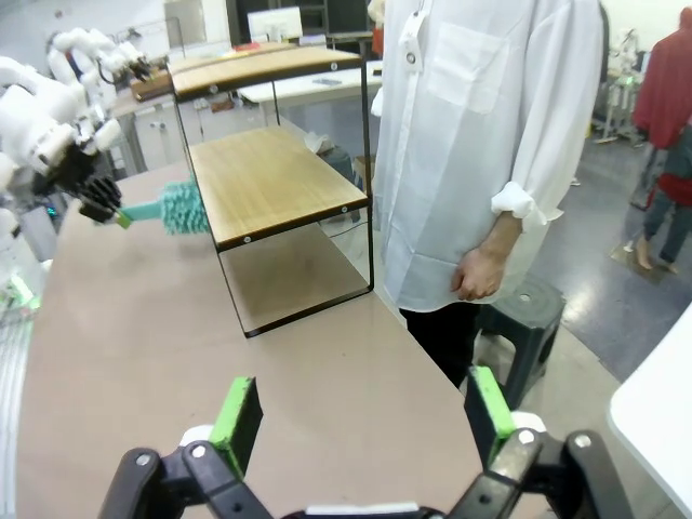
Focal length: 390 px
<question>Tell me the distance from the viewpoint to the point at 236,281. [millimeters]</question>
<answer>638 millimeters</answer>
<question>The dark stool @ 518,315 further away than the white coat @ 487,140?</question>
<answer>yep</answer>
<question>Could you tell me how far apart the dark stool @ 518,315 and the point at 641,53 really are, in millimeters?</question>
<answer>3976 millimeters</answer>
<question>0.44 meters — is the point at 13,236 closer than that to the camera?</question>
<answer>nope</answer>
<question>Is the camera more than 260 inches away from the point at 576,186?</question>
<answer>nope</answer>
